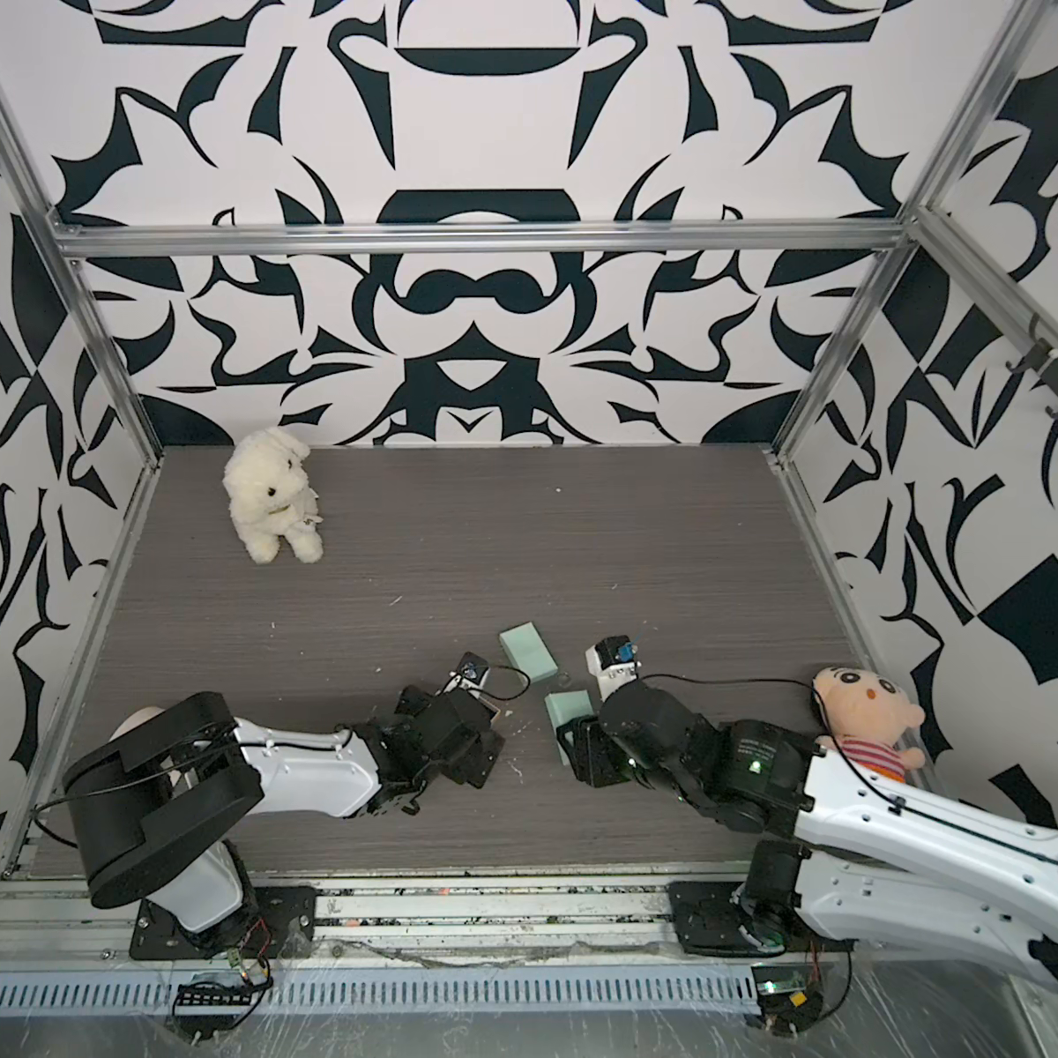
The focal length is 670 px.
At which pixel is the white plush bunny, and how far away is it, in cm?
(273, 500), 95.1 cm
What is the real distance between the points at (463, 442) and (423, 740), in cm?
69.0
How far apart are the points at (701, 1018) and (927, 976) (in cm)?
25.7
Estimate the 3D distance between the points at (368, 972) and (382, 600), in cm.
47.8
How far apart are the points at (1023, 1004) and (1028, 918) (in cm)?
42.5
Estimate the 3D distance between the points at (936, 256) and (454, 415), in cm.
72.8
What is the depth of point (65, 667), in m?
1.01
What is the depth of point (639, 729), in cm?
57.6
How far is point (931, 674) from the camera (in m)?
0.92
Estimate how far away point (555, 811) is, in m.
0.83
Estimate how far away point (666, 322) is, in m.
1.08
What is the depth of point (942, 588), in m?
0.90
